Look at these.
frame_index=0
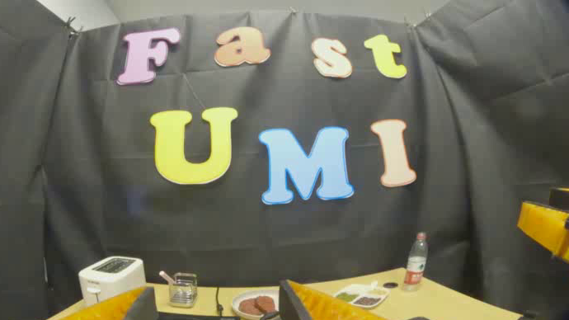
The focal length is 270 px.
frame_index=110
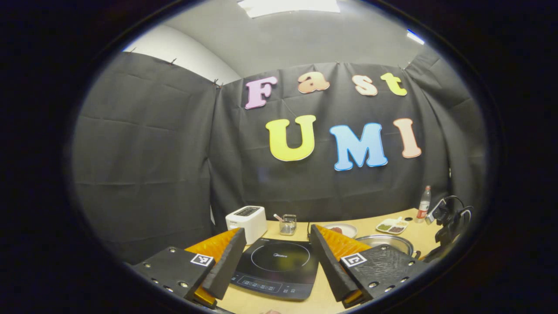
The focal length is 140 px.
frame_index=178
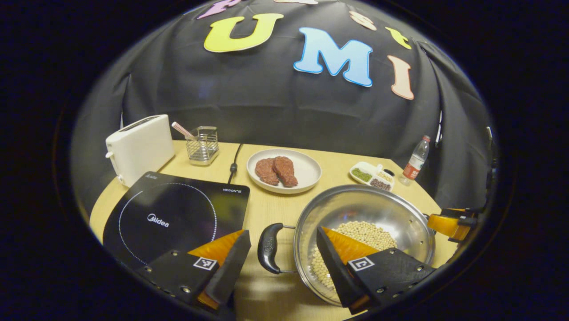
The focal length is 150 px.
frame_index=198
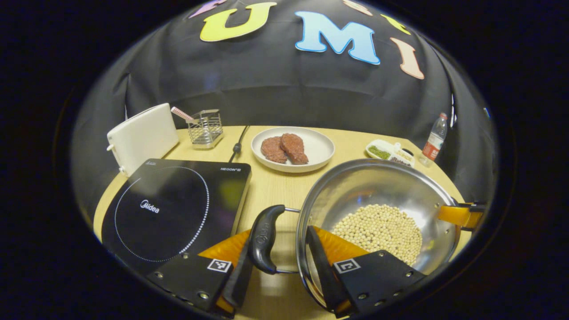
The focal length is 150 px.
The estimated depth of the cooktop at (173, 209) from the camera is 140 mm.
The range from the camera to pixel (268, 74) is 428 mm.
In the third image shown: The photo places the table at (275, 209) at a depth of 283 mm.
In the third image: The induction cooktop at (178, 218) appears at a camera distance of 159 mm.
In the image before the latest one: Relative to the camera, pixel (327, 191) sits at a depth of 240 mm.
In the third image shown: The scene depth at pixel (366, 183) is 368 mm.
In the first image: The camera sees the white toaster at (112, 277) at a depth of 507 mm.
